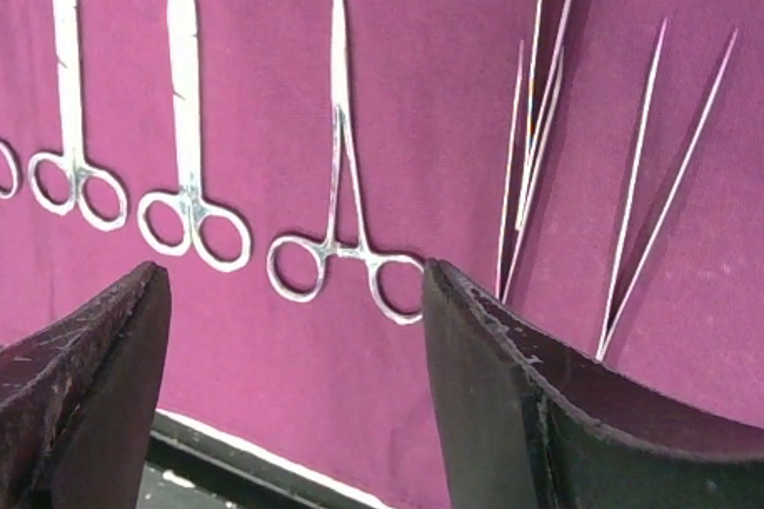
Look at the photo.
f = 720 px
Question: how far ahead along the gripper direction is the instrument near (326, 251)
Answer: Approx. 0.071 metres

